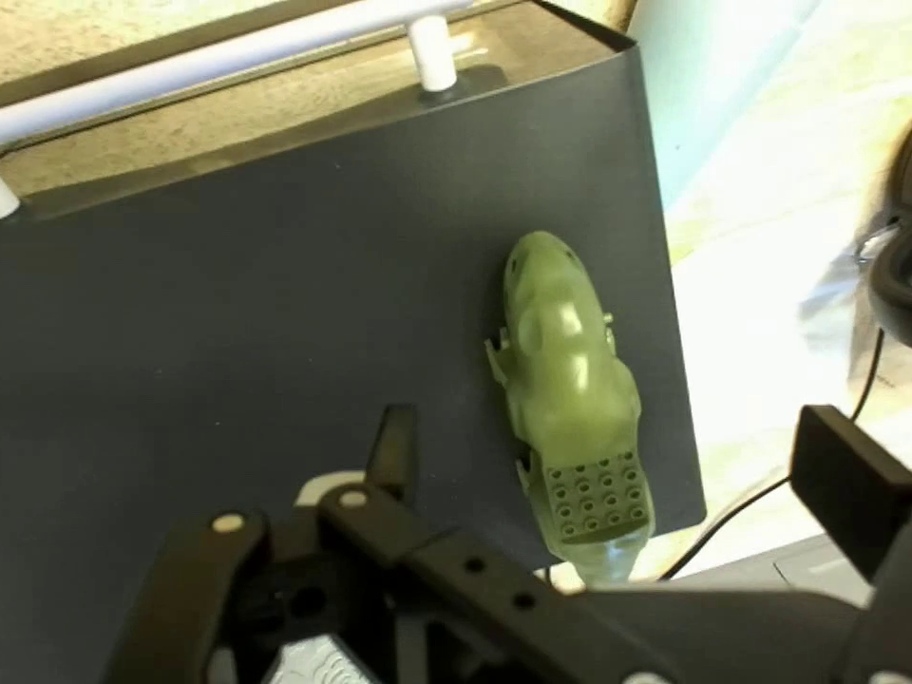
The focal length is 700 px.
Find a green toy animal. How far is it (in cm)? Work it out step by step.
Pixel: (560, 369)
Edge pixels: (511, 423), (636, 391)
Apparent span = √((636 − 511)² + (423 − 391)²) = 129 px
Real span ≈ 4.6 cm
Distance from the camera = focal length × real span ÷ apparent span = 700 × 4.6 ÷ 129 = 25.0 cm
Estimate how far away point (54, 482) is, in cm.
26.8
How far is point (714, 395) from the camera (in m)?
0.529
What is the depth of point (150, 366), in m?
0.251
